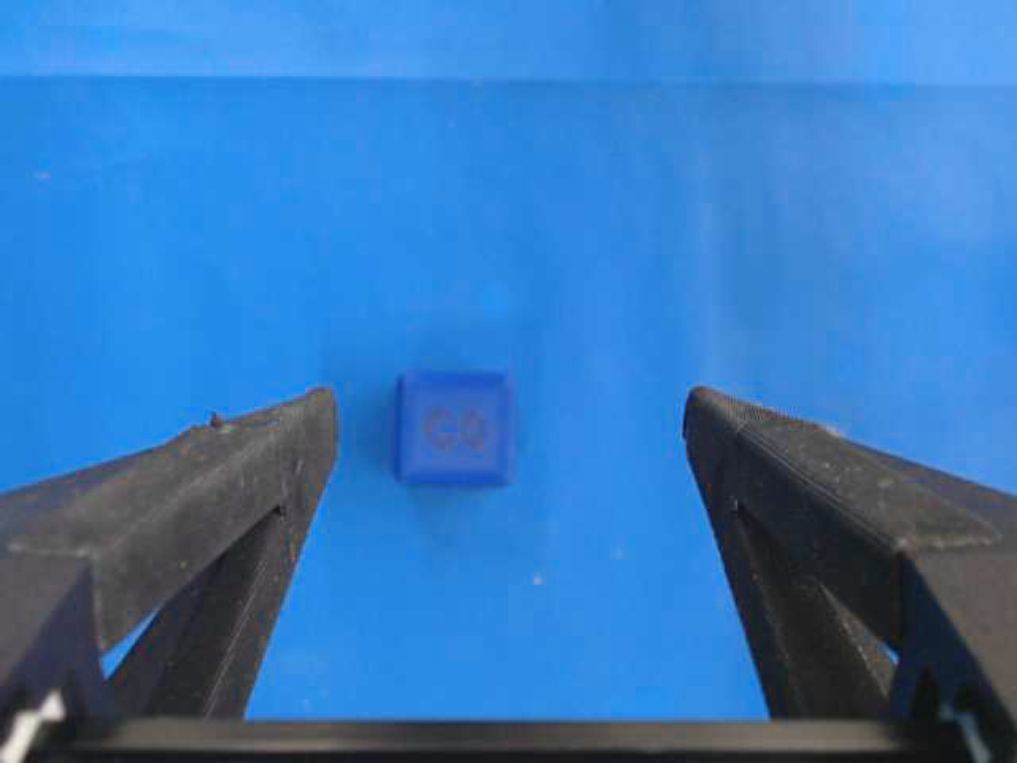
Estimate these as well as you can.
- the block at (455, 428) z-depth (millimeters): 334
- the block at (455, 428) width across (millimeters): 38
